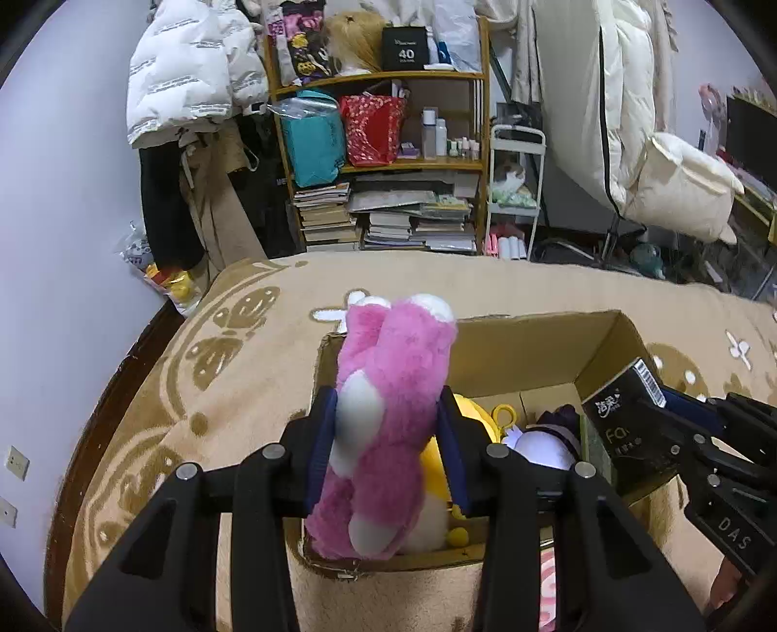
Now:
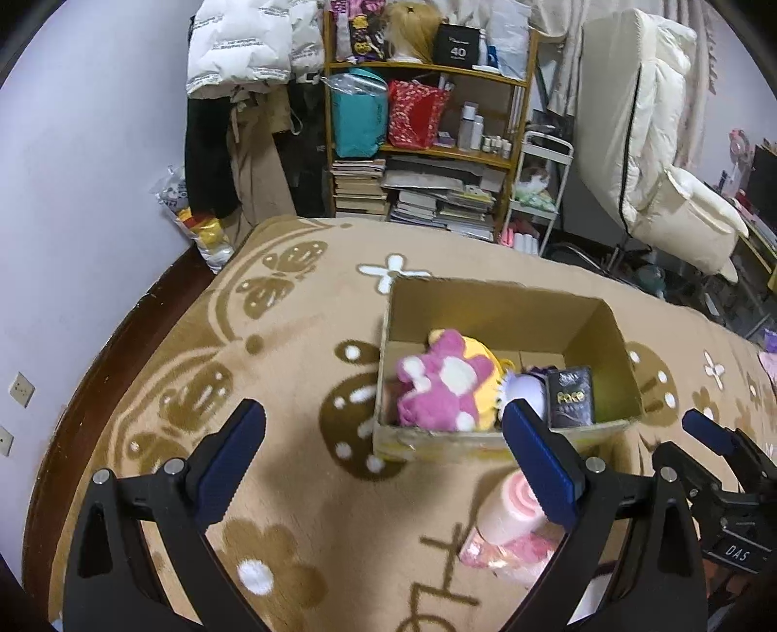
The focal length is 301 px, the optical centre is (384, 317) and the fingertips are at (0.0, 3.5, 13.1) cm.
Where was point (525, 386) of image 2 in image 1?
[536, 449]
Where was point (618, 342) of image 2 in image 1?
[645, 357]
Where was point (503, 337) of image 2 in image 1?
[494, 381]
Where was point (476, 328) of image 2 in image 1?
[455, 378]
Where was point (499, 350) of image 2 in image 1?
[492, 396]
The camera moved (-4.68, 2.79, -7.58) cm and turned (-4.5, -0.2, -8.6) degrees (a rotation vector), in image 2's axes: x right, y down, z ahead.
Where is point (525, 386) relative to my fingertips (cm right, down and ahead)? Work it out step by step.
Match in image 1: (536, 449)
Lens distortion: too large to triangulate
Depth by eye ≈ 26.8 cm
Right of the camera ≈ 13.9 cm
Down from the camera ≈ 6.8 cm
Offset = (right, down, depth) - fingertips = (13.9, 6.8, 26.8) - (0.0, 3.5, 13.1) = (13.9, 3.3, 13.7) cm
Between the fingers? no
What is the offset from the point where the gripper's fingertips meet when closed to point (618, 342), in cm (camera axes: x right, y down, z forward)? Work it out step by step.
Match in image 1: (645, 357)
Lens distortion: too large to triangulate
Depth by eye ≈ 23.8 cm
Right of the camera ≈ 24.1 cm
Down from the camera ≈ 2.6 cm
Offset = (right, down, depth) - fingertips = (24.1, 2.6, 23.8) - (0.0, 3.5, 13.1) = (24.1, -0.9, 10.7) cm
Between the fingers? no
